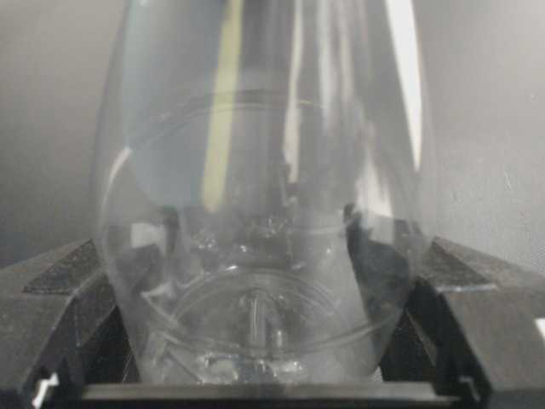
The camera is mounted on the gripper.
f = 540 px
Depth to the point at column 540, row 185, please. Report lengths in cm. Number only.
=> 15.0
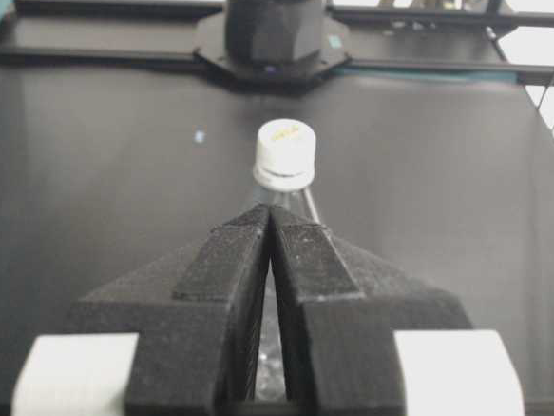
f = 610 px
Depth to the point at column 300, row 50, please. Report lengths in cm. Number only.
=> 61.0
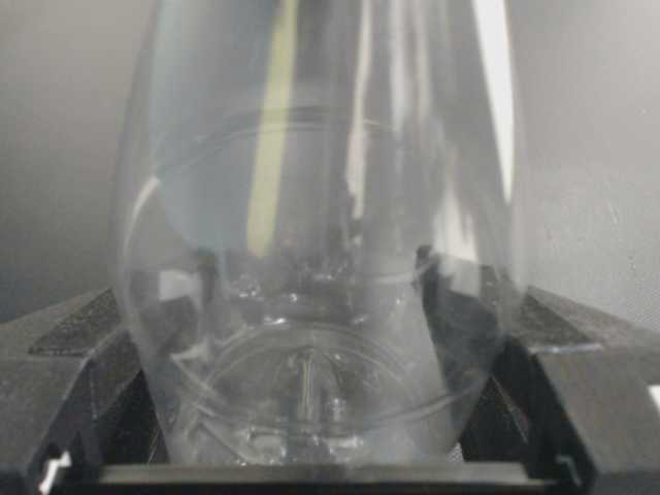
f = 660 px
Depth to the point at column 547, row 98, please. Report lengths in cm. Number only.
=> 16.4
